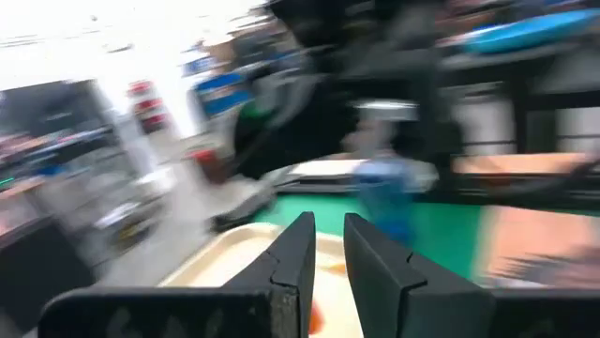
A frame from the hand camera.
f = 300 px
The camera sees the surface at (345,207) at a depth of 57.8 centimetres.
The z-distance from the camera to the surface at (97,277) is 250.1 centimetres.
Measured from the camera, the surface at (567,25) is 63.5 centimetres away.
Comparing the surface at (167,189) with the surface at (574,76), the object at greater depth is the surface at (167,189).
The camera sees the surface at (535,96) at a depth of 68.0 centimetres.
